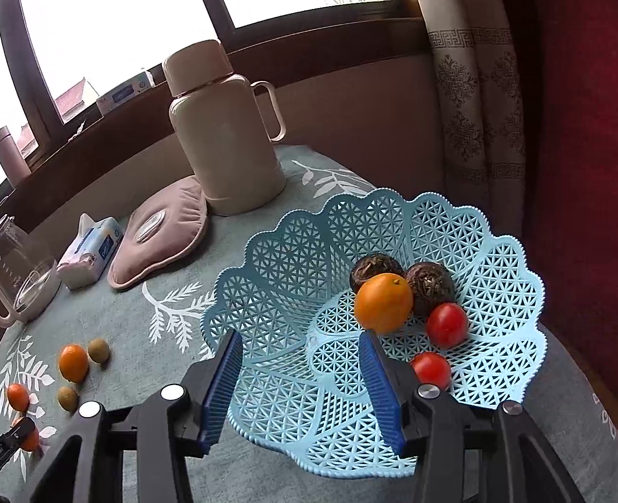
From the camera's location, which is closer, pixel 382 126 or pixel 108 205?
pixel 108 205

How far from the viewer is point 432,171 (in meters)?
0.855

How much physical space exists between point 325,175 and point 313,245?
0.185m

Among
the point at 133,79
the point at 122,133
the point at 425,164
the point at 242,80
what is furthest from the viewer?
the point at 425,164

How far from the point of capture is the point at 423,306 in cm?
18.7

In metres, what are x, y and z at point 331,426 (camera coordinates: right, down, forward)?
(0.014, 0.099, 0.145)

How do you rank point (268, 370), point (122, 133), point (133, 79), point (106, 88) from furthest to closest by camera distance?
point (106, 88), point (122, 133), point (133, 79), point (268, 370)

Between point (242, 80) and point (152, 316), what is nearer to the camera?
point (152, 316)

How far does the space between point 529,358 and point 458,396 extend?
4.8 centimetres

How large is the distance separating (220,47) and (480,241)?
36.9 cm

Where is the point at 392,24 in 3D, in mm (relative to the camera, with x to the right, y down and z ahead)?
(224, -595, 572)

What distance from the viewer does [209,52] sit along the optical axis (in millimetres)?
290

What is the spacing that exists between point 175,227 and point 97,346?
0.175m

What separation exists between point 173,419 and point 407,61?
2.859 feet

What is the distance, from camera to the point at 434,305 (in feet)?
0.604

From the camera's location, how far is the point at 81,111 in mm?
519

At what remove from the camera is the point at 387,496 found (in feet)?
0.365

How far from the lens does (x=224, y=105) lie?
32.1cm

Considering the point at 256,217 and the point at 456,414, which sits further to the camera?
the point at 256,217

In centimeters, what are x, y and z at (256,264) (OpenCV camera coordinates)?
(-4.1, 1.0, 23.0)

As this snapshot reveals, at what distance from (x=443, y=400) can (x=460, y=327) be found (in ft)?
0.365

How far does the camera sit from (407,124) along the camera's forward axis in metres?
0.743

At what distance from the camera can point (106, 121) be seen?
460 mm
